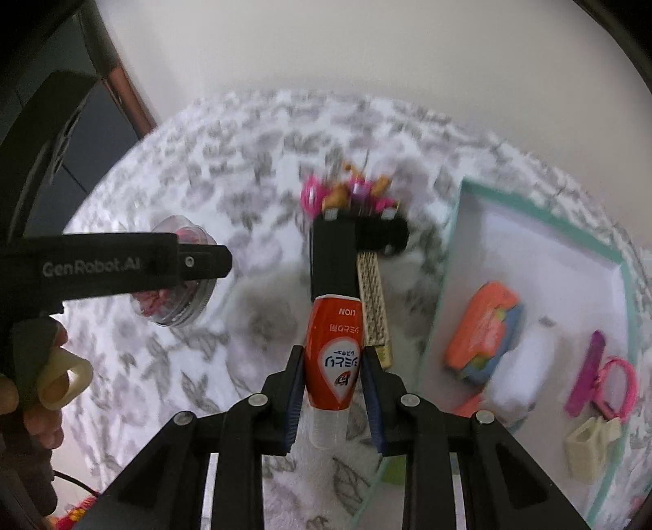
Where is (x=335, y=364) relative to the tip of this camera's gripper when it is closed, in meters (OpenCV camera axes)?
(0.001, -0.003, -0.024)

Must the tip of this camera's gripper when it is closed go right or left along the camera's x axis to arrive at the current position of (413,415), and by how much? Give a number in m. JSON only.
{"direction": "right", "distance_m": 0.025}

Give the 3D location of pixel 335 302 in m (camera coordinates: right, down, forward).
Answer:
(0.002, 0.007, 0.112)

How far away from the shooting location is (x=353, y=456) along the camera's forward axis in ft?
0.445

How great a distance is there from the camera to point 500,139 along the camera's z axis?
248 millimetres

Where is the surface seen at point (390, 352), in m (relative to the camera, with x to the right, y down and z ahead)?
(0.037, 0.040, 0.147)

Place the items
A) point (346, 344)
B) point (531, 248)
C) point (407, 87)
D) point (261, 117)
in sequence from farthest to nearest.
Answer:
point (261, 117), point (407, 87), point (531, 248), point (346, 344)

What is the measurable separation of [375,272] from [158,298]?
13.5cm

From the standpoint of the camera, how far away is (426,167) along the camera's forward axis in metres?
0.229

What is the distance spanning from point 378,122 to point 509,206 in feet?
0.684

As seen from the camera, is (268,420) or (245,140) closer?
(268,420)

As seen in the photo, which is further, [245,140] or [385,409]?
[245,140]

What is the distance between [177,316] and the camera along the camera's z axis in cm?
11.3

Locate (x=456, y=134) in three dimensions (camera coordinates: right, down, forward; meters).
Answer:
(0.168, -0.203, 0.258)

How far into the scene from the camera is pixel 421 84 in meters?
0.276

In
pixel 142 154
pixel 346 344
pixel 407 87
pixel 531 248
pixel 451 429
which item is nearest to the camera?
pixel 451 429

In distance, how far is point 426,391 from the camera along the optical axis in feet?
0.476

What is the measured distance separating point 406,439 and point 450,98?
0.421 m

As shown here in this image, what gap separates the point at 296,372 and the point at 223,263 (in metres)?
0.066

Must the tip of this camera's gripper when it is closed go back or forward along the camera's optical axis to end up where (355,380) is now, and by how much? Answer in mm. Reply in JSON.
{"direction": "back", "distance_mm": 19}

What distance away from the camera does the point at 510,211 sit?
18.2 centimetres

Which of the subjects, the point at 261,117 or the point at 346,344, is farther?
the point at 261,117

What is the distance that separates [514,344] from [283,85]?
1.959 ft

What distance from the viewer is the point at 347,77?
1.086ft

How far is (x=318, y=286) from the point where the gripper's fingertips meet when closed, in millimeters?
44

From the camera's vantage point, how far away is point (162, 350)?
0.185 meters

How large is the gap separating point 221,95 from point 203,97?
112 mm
